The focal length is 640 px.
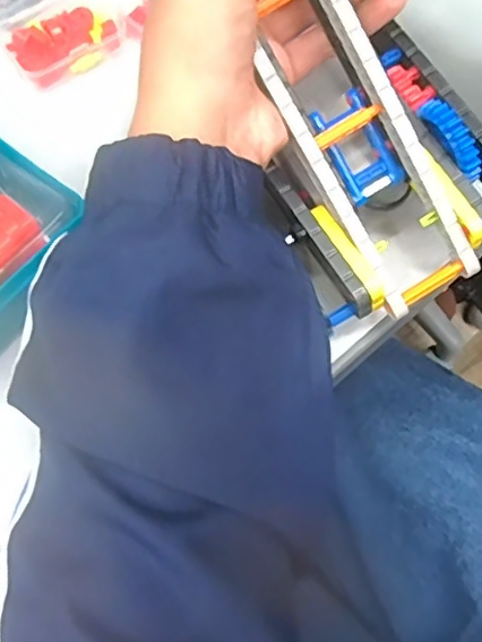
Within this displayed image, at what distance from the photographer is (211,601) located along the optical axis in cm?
19.6

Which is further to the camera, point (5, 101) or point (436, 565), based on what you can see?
point (436, 565)

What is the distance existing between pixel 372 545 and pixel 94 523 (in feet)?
0.862

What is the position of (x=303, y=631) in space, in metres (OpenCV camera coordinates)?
(0.039, 0.191, 0.401)

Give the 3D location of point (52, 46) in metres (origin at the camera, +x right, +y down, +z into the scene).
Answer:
(-0.104, -0.152, 0.351)

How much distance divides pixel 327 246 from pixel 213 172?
73mm

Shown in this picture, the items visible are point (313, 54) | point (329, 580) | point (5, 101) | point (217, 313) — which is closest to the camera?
point (217, 313)

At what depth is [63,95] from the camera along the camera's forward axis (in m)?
0.344

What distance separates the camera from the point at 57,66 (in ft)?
1.126

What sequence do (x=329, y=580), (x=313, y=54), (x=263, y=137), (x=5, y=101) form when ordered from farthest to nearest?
1. (x=329, y=580)
2. (x=5, y=101)
3. (x=313, y=54)
4. (x=263, y=137)

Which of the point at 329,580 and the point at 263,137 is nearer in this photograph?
the point at 263,137

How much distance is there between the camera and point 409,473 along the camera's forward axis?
394 millimetres

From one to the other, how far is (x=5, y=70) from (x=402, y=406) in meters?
0.311

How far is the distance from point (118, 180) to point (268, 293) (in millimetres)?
65

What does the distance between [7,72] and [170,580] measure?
293mm

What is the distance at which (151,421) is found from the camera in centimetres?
20.2

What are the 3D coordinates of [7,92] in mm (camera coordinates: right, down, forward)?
(-129, -126, 351)

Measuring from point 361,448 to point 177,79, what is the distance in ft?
0.868

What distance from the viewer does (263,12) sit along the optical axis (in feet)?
0.876

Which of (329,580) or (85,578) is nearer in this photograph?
(85,578)

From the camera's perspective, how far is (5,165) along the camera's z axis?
0.279 metres

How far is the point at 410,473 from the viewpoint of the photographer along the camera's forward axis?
0.394 meters

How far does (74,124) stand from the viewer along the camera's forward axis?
328 mm
